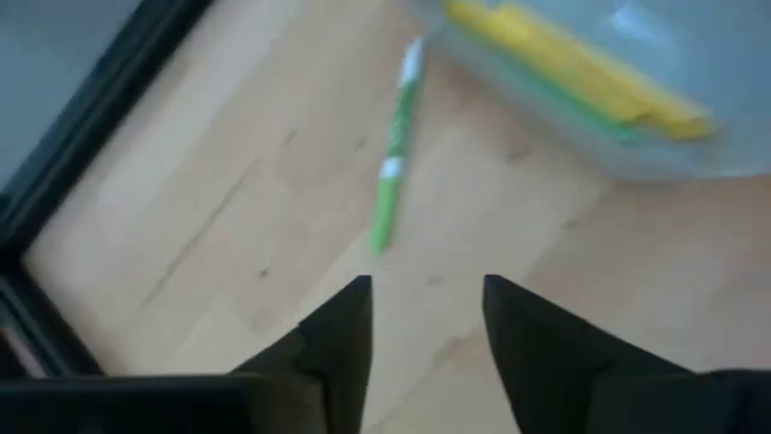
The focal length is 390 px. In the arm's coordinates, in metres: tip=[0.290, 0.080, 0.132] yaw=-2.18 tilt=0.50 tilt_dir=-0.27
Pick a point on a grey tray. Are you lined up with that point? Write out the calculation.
Grey tray: pixel (675, 60)
Spot straight below the gripper: (445, 276)
Offset right in the picture ≈ 0.135 m
Offset up in the picture ≈ 0.122 m
Picture right, in the arm's axes = (cos(yaw), sin(yaw)) = (cos(-2.18), sin(-2.18)) = (-0.572, -0.820)
Picture up, in the arm's axes = (-sin(yaw), cos(yaw)) = (0.820, -0.572)
Move = offset right · picture right + offset up · picture up = 0.135 · (-0.572, -0.820) + 0.122 · (0.820, -0.572) = (0.023, -0.180) m
New position = tip + move = (0.290, 0.080) + (0.023, -0.180) = (0.313, -0.100) m
Distance to move = √(0.023² + (-0.180)²) = 0.181 m
Lined up (within 0.02 m)? 0.181 ≥ 0.02, so no
